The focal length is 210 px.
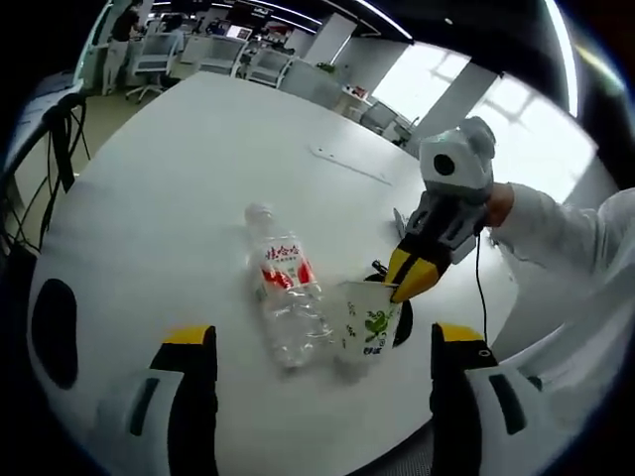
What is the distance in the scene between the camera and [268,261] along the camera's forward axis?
0.177m

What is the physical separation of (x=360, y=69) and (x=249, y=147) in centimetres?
563.5

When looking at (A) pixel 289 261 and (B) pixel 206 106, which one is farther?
(B) pixel 206 106

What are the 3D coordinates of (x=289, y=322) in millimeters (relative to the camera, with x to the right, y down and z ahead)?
(-30, 75, 166)

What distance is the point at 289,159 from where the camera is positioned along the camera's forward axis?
40.8cm

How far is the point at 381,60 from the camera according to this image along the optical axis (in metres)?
3.509

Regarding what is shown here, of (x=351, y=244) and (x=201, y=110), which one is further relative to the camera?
(x=201, y=110)

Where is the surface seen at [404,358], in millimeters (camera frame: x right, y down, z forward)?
(111, 170, 238)

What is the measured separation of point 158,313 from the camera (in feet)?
0.440

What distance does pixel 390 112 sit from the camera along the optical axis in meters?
2.671

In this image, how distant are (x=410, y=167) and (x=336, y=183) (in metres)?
0.744

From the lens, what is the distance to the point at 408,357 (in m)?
0.242

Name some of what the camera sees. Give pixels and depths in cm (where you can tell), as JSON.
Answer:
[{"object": "black ring", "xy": [404, 324]}, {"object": "round white table", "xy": [178, 178], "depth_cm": 23.4}, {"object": "flat white strip", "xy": [355, 168], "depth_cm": 55.6}, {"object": "white sleeve", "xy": [557, 238]}, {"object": "white paper cup", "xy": [364, 325], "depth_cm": 17.7}, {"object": "clear plastic bottle", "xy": [284, 297]}]

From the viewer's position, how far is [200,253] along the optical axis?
0.643 feet

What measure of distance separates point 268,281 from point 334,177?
0.338 meters

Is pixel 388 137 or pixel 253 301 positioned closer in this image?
pixel 253 301

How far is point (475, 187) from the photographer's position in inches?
6.17

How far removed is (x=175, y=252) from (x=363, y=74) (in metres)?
5.674
